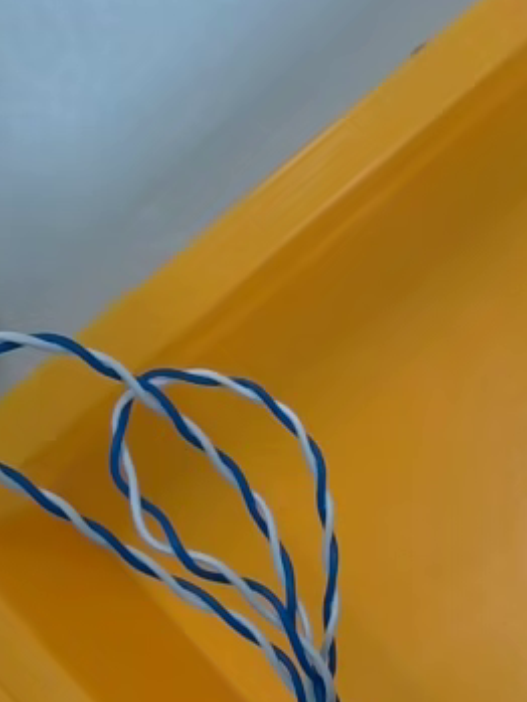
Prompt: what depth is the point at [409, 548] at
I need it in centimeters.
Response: Maybe 26.6 centimeters.

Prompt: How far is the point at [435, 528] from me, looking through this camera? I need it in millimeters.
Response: Estimated at 265 millimeters.

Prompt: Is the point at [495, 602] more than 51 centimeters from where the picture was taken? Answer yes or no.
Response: No

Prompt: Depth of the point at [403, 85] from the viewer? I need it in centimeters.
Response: Approximately 20.0 centimeters.

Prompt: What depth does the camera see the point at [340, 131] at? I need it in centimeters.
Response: Somewhere near 20.1 centimeters.

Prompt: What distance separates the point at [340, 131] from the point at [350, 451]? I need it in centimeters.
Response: I'd say 11.1 centimeters.

